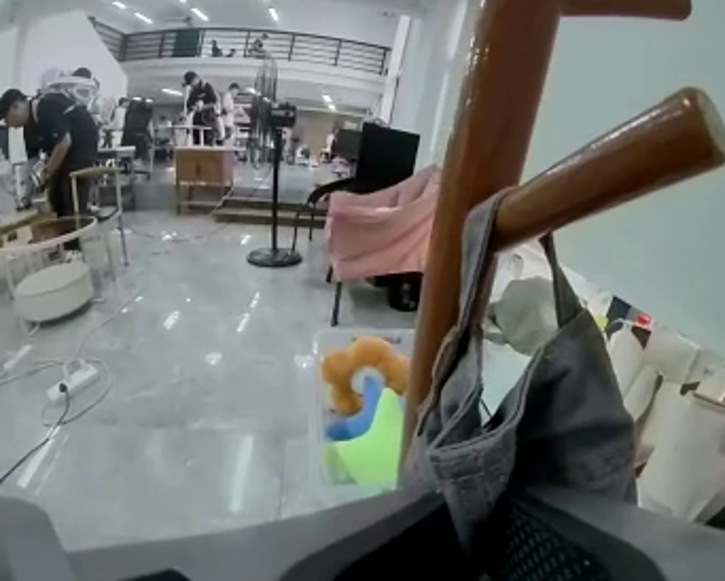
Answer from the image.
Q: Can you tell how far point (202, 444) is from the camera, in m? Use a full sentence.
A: The distance from the camera to point (202, 444) is 1.058 m.
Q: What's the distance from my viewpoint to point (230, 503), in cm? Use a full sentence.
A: From where the picture was taken, point (230, 503) is about 85.3 cm away.
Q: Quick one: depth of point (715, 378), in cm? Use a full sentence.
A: Looking through the camera, point (715, 378) is about 39.2 cm away.
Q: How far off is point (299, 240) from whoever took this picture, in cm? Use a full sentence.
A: The z-distance from the camera to point (299, 240) is 345.9 cm.
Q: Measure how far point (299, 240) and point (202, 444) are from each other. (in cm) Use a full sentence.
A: The distance separating point (299, 240) and point (202, 444) is roughly 260.6 cm.
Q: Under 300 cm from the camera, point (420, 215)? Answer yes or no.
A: yes
